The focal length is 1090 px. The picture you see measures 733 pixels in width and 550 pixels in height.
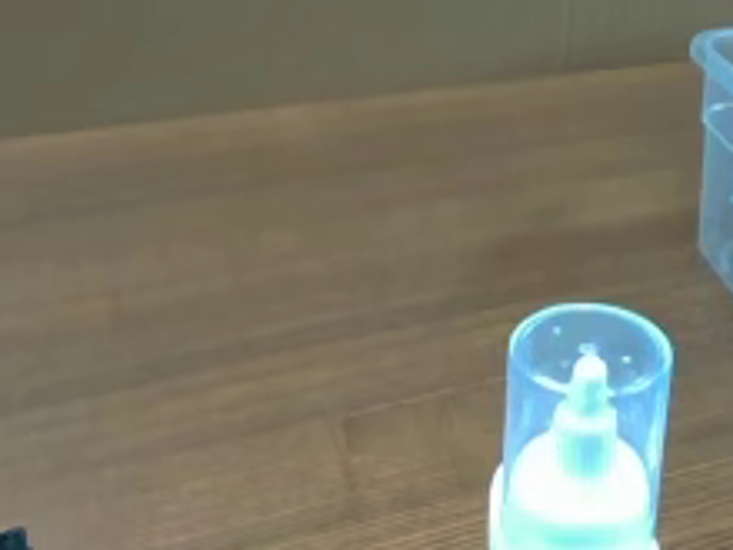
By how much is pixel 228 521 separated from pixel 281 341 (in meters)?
0.09

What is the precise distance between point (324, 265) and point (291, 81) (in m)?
0.17

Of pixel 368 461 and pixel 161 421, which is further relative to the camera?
pixel 161 421

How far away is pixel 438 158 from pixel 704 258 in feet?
0.52

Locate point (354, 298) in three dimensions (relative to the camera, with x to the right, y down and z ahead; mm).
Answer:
(-3, 9, 461)

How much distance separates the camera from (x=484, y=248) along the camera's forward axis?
1.599ft

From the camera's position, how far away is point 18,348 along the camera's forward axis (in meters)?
0.45

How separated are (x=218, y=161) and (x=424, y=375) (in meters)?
0.21

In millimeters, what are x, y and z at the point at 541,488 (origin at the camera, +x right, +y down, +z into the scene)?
(30, 37, 187)

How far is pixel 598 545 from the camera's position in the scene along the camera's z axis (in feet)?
0.61

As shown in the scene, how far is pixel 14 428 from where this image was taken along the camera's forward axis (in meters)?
0.41

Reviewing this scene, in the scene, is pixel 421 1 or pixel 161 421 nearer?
pixel 161 421

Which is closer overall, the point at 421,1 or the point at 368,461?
the point at 368,461

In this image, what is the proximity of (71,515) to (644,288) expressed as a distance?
234mm

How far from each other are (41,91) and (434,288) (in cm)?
25.9

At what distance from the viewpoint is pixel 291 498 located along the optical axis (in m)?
0.37

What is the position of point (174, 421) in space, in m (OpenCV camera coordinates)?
(-0.065, 0.051, 0.405)

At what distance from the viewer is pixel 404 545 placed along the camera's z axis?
345mm

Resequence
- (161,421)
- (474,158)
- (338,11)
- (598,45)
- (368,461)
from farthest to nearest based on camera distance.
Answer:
(598,45) > (338,11) > (474,158) > (161,421) > (368,461)

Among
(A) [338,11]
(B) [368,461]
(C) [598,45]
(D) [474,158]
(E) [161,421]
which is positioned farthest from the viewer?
(C) [598,45]

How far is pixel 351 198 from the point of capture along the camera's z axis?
0.53 metres

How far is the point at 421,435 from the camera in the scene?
386 millimetres

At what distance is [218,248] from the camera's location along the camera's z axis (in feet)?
1.65
